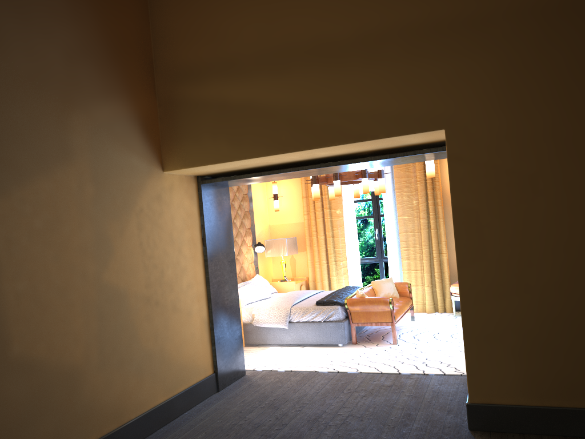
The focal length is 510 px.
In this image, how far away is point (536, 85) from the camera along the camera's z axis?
11.4ft

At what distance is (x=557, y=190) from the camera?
11.3 ft

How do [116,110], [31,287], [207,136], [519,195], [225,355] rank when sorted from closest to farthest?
[31,287] < [519,195] < [116,110] < [207,136] < [225,355]

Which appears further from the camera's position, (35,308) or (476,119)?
(476,119)

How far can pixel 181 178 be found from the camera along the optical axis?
4.89 meters

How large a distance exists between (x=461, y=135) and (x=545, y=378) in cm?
179

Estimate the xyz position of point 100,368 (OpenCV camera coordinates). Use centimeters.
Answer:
(-141, 102, 372)

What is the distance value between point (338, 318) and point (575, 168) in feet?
12.3

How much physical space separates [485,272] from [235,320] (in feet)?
9.39

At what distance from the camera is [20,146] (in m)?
3.25

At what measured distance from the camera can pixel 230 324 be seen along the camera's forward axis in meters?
5.44

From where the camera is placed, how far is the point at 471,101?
3622 millimetres

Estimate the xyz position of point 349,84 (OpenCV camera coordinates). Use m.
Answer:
(0.45, -1.14, 3.95)

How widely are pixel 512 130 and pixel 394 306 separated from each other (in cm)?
387

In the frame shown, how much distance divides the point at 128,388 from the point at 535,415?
3007mm

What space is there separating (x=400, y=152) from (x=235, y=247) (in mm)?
3977

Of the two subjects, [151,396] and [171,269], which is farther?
[171,269]

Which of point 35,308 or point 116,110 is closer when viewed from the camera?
point 35,308

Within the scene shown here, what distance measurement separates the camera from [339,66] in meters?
3.98

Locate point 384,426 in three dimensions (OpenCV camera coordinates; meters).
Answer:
(0.71, 1.51, 3.91)

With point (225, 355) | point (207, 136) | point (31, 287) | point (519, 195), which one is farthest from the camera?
point (225, 355)

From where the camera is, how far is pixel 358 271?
8.82m

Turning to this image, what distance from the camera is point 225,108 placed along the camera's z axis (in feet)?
14.3
